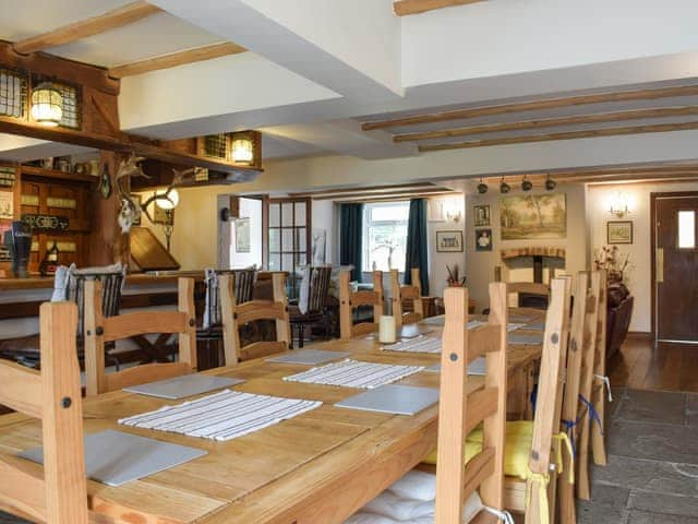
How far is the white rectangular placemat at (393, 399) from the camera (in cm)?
166.4
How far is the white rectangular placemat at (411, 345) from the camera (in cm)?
273.2
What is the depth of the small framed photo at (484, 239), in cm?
961.7
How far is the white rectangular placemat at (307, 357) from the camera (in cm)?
239.8
